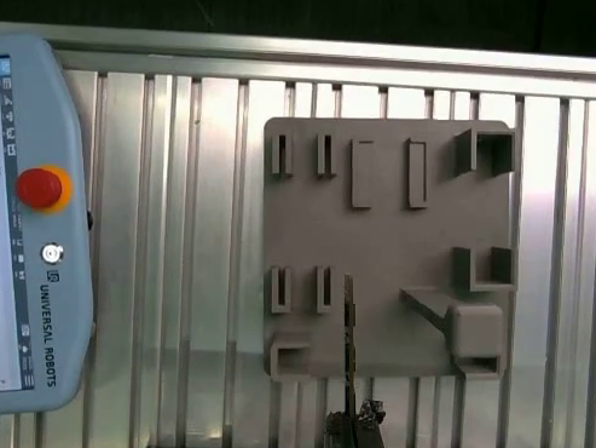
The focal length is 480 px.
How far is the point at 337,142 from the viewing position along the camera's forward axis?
399 millimetres

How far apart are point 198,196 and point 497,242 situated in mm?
255

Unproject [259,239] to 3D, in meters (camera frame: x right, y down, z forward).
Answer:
(-0.032, 0.013, 0.406)

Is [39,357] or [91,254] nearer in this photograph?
[39,357]

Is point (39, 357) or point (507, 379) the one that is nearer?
point (39, 357)

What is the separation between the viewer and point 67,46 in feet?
1.350

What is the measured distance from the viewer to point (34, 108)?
37.6 cm

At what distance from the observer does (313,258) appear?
400 mm

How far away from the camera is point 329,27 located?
1.206 m

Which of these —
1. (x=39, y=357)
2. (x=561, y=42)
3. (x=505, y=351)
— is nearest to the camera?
(x=39, y=357)

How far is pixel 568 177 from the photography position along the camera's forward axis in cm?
40.2

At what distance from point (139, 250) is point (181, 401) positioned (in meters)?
0.133

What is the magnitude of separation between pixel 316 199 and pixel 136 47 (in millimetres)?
198

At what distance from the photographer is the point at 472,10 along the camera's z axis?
119.9 centimetres

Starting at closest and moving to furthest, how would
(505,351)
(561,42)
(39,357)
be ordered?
(39,357) < (505,351) < (561,42)

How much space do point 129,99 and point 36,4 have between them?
3.507 feet

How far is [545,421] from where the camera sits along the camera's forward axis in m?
0.401

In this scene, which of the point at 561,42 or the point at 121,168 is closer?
the point at 121,168

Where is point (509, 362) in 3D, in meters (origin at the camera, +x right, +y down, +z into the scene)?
(0.183, 0.120, 0.402)

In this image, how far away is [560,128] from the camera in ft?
1.321

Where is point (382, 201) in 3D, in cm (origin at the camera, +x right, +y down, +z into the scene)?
(7.1, -1.9, 39.9)

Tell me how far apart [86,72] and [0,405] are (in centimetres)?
27.4

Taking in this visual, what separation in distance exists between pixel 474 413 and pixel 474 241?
14.9 cm
